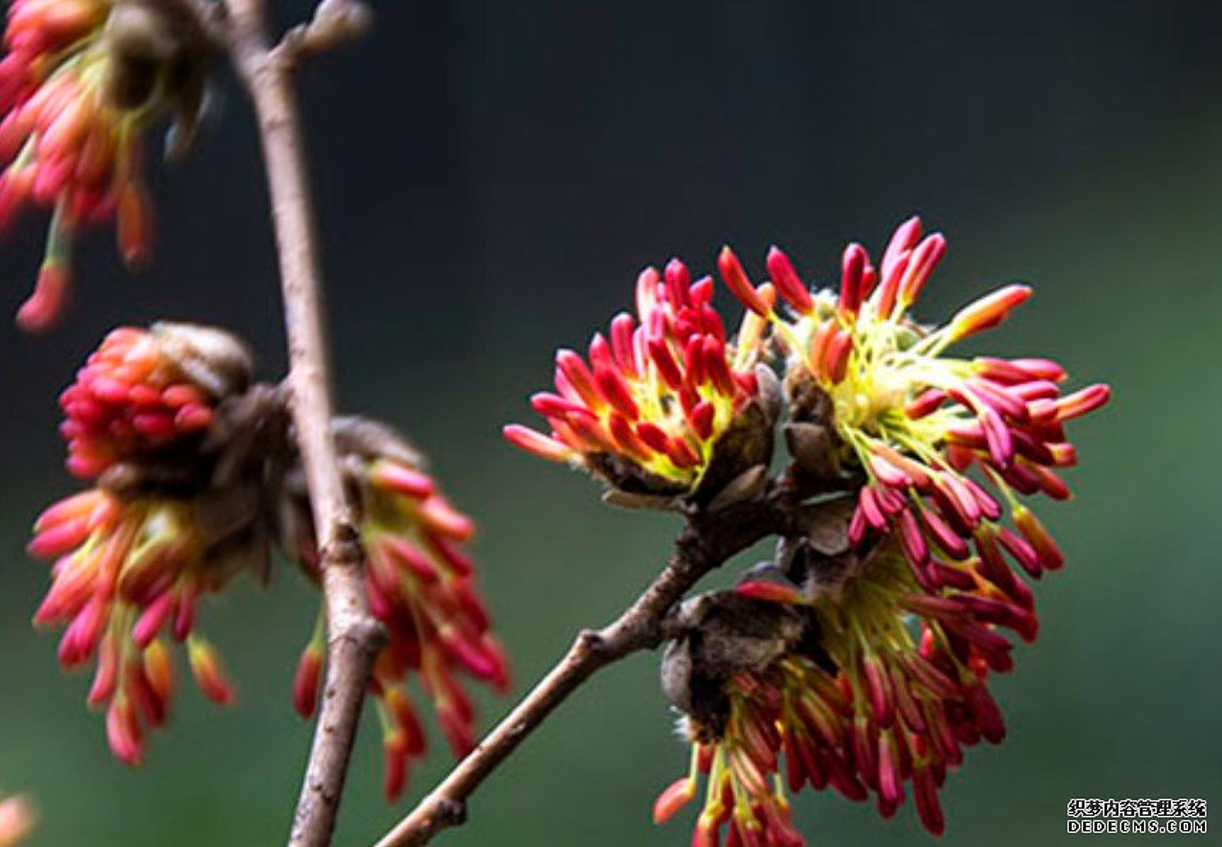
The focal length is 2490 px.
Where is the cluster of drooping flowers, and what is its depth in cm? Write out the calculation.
Location: (226, 520)
Edge pixels: (64, 435), (506, 681)
Apparent span = √((506 − 64)² + (681 − 435)²) = 506 px
Actual span ≈ 2.3 cm
Depth = focal length × actual span / apparent span = 2490 × 2.3 / 506 = 11.3 cm
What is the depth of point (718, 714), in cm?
10.7
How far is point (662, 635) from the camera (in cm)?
10.6
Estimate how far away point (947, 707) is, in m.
0.106
